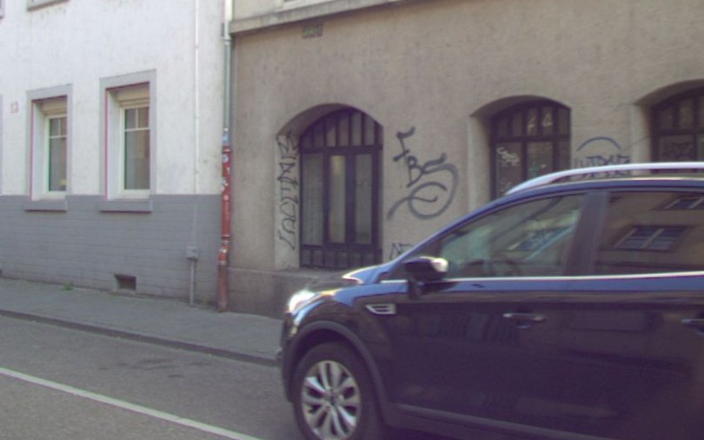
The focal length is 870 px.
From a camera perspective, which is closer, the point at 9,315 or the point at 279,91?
the point at 279,91

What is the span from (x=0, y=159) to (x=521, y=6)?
10.2 meters

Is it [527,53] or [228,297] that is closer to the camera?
[527,53]

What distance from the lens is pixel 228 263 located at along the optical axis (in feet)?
35.7

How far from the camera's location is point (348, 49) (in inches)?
372

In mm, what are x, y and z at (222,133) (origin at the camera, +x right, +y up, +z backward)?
(-1590, 1054, -10782)

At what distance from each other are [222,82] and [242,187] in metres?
1.30

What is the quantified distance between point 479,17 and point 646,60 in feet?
5.83

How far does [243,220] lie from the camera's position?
10712mm

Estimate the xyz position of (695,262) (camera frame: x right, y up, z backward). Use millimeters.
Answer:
(1500, -177, -3750)

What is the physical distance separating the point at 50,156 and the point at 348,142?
670 cm

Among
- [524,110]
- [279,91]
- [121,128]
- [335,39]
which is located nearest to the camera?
[524,110]

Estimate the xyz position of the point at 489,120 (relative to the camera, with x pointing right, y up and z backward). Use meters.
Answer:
(1.40, 0.98, -8.67)

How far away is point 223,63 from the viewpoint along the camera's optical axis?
10803 mm

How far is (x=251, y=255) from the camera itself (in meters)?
10.6

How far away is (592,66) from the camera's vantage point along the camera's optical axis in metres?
7.42

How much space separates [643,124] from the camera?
23.9 ft

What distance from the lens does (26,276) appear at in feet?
46.5

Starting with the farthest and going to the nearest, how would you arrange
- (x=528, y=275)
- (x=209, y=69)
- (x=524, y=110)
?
(x=209, y=69), (x=524, y=110), (x=528, y=275)

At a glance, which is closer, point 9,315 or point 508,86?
point 508,86

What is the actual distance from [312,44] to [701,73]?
14.8 ft

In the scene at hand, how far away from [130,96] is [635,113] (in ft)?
25.6

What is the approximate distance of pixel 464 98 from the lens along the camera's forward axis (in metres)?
8.36
